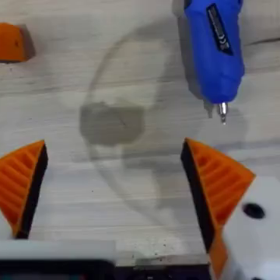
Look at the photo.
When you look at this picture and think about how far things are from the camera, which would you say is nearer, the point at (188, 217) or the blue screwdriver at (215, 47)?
The blue screwdriver at (215, 47) sits closer.
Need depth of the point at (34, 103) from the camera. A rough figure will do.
34 cm from the camera.
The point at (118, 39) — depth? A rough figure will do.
I'd estimate 32 cm.
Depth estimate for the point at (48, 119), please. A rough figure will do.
Roughly 34 cm from the viewpoint.
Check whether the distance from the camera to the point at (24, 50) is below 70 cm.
yes
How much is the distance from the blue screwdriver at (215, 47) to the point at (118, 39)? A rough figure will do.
About 11 cm.
